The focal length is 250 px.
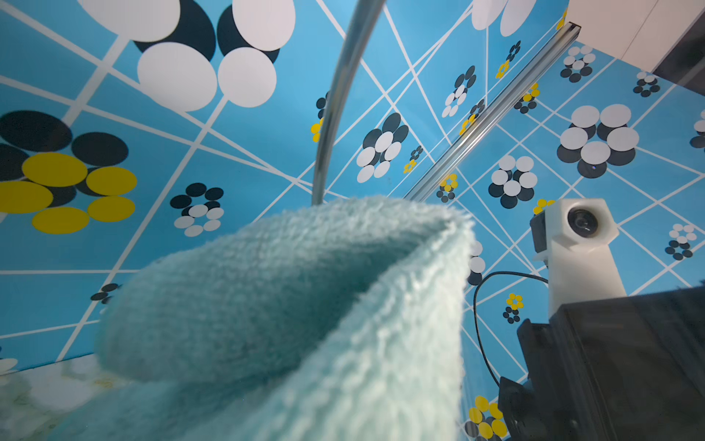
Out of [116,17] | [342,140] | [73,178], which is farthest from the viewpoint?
[342,140]

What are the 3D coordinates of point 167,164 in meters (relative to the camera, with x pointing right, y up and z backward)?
(-0.200, 0.041, -0.251)

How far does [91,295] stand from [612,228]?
20.55 inches

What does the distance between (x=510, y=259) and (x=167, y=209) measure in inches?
24.75

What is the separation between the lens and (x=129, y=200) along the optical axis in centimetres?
25.1

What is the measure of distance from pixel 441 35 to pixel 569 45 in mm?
429

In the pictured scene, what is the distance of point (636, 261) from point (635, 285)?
0.136 ft

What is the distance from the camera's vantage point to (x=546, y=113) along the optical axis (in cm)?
56.9

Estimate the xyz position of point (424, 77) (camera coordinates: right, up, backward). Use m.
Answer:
(0.096, 0.194, -0.395)

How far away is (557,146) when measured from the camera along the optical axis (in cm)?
54.9

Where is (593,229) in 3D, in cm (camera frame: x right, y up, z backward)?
(15.9, -1.5, -17.1)

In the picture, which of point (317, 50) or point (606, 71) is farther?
point (606, 71)

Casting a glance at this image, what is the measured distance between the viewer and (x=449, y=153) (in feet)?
2.046

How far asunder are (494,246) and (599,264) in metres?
0.434

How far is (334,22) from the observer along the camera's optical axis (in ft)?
0.835

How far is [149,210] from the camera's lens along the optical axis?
27.1 cm

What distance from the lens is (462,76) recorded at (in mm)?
452

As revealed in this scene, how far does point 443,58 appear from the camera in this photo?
0.389m

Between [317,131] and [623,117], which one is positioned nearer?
[317,131]

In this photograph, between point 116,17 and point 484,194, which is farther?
point 484,194

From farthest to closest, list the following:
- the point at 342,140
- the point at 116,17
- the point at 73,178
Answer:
the point at 342,140, the point at 73,178, the point at 116,17

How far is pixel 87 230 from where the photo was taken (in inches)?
9.72

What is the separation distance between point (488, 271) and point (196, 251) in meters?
0.621
